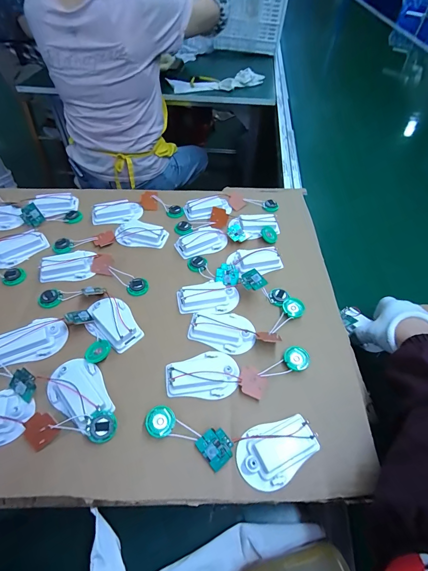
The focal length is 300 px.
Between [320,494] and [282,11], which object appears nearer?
[320,494]

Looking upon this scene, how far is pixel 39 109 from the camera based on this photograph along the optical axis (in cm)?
142.8

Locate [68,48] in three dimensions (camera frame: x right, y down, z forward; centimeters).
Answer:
(-37.2, -60.4, 75.7)

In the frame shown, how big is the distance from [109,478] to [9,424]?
0.113m

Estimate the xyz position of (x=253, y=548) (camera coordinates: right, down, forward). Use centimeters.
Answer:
(3.8, 25.1, 28.3)

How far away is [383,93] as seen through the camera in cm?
192.5

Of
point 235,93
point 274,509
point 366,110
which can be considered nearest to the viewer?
point 274,509

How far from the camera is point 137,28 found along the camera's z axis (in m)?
0.726

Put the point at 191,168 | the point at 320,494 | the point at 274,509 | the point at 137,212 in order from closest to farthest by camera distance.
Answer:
the point at 320,494
the point at 274,509
the point at 137,212
the point at 191,168

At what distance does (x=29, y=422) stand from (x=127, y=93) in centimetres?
86.8

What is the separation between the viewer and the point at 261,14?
3.926ft

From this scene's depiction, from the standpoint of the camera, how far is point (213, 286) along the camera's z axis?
38.8 centimetres

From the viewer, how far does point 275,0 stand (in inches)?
46.20

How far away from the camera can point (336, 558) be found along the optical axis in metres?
0.261

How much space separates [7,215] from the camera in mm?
461

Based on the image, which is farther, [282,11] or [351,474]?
[282,11]

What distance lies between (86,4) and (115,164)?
380 millimetres

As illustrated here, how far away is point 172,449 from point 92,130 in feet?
3.093

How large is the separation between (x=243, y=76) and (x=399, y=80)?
1.325m

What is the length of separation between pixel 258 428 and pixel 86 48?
0.943m

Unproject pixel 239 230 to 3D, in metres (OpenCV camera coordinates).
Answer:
(0.040, -0.086, 0.460)

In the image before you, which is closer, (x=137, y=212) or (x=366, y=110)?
(x=137, y=212)

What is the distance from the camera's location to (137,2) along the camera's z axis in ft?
2.252
